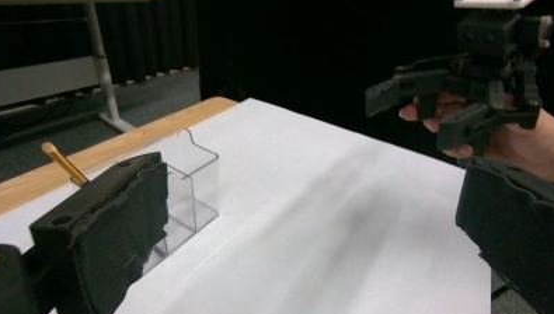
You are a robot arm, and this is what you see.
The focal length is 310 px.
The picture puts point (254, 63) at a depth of 1474mm.
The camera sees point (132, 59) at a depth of 2266mm.
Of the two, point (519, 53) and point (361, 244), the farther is point (361, 244).
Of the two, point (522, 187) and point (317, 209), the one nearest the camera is point (522, 187).
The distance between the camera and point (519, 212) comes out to 68mm.
